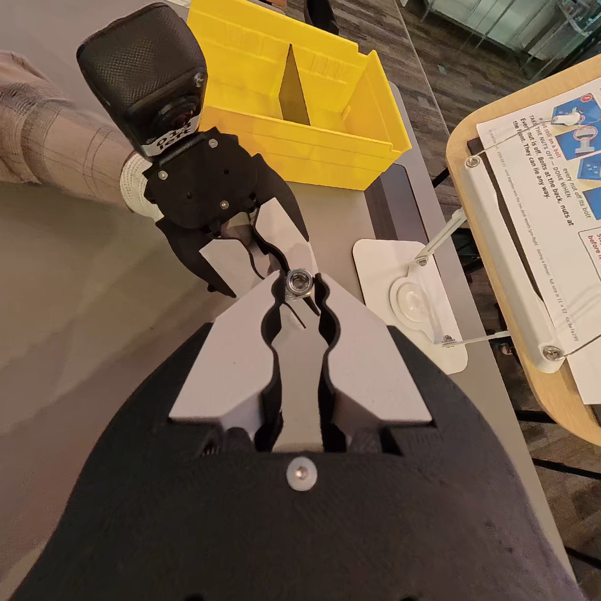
> in the picture how much farther away the surface at (213, 109) is than the surface at (576, 405)
I need it in m.
0.066
> What's the depth to the surface at (69, 42) (m)?
0.345
> Measure the surface at (458, 36) to the surface at (69, 42), straight line. I need it in m.
6.035
> How much larger is the depth of the surface at (458, 36) than that of the surface at (146, 358) (m)?
3.761
> So how far away from us is the surface at (82, 368) in this picture (m)?
0.237
> the camera and the surface at (534, 152) more than 0.2 meters apart?
yes
> Give an estimate of the distance between the surface at (146, 358) and the surface at (534, 152). I need it in m.
0.435
> Any idea how far the surface at (576, 405) is from the surface at (82, 368) (m)?
0.425
